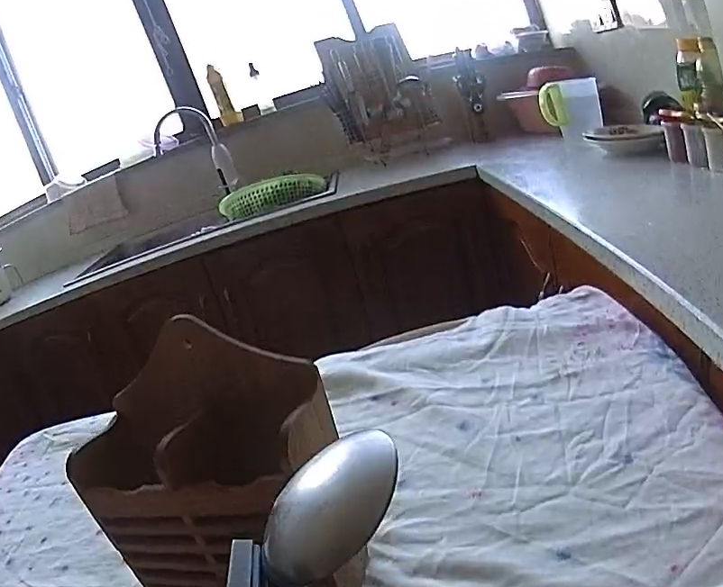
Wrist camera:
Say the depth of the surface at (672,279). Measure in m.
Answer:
around 0.479 metres
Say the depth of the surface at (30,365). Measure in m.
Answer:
around 1.418 metres
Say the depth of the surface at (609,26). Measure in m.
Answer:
around 1.352 metres
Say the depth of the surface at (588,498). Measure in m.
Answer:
around 0.332 metres
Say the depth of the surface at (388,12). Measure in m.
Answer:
around 1.814 metres
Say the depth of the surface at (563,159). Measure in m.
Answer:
around 1.100 metres
